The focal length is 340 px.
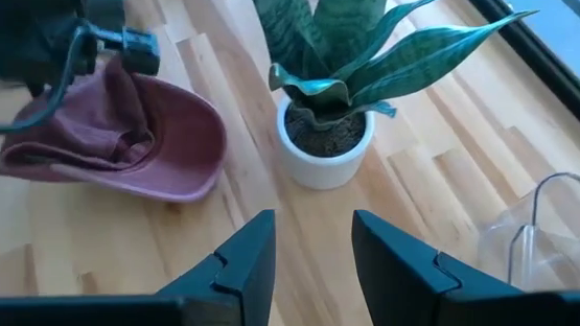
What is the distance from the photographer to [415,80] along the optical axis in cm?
23.9

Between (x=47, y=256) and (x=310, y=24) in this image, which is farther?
(x=47, y=256)

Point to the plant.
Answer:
(328,91)

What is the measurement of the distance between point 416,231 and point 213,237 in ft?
0.71

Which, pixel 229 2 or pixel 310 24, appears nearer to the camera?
pixel 310 24

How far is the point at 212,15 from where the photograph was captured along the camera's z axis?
1.619 ft

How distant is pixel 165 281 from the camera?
345 millimetres

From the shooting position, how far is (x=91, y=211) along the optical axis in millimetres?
378

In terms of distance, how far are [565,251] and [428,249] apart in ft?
1.25

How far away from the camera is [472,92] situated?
428mm

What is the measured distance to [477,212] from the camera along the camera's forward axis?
0.37 m

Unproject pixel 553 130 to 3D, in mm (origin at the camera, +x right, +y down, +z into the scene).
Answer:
(315, -39, 404)

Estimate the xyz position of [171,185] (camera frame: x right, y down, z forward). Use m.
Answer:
(-0.130, 0.025, 0.369)

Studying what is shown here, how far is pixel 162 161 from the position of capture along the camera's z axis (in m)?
0.39

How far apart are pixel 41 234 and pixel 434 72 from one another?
0.42m

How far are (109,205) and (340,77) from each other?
0.30 metres

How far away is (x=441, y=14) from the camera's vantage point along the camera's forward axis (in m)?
0.48

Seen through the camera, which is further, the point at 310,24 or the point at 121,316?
the point at 310,24
